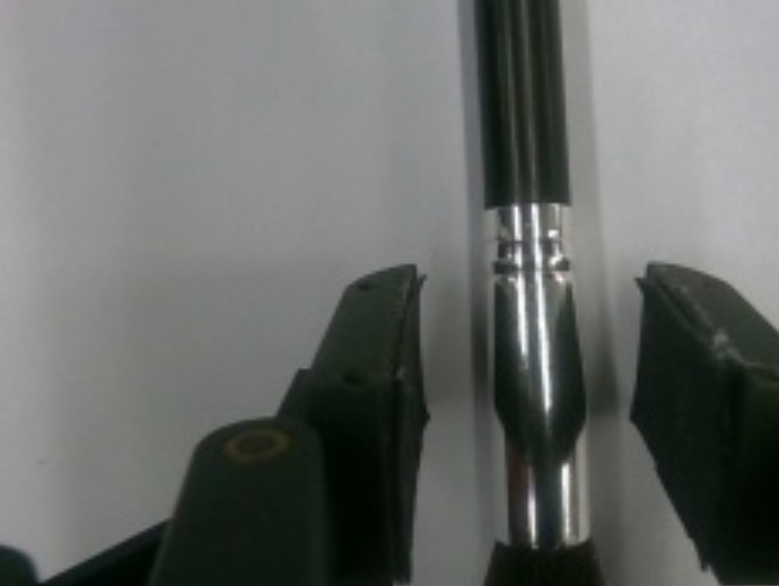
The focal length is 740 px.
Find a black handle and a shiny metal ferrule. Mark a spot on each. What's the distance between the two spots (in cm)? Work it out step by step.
Black handle: pixel (519, 1), depth ~ 9.9 cm
Shiny metal ferrule: pixel (536, 374), depth ~ 9.0 cm
Gap in the image plane ~ 5.0 cm
Depth gap = 9.9 - 9.0 = 0.9 cm
Distance = sqrt(gap in the image plane**2 + depth gap**2) = sqrt(5.0**2 + 0.9**2) = 5.1 cm
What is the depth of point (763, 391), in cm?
6.6
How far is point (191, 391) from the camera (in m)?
0.110
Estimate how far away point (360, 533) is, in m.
0.067
